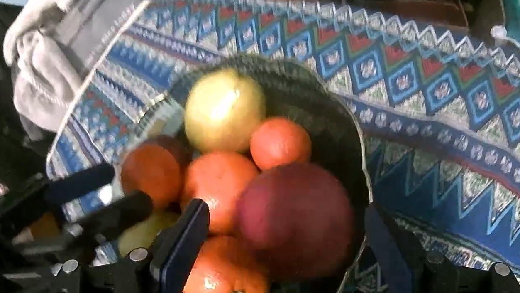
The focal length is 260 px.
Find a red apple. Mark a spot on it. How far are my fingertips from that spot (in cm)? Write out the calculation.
Where the fingertips would meet: pixel (287, 209), depth ≈ 12.9 cm
Red apple: pixel (296, 219), depth ≈ 11.6 cm
Ahead = object depth - fingertip depth = 11.6 - 12.9 = -1.3 cm
Right of the fingertips ≈ 0.4 cm
Down from the fingertips ≈ 0.1 cm
Distance = √(ahead² + right² + down²) = √((-1.3)² + 0.4² + 0.1²) = 1.4 cm
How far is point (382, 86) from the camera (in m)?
0.205
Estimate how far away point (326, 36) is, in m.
0.237
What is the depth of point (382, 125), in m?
0.194
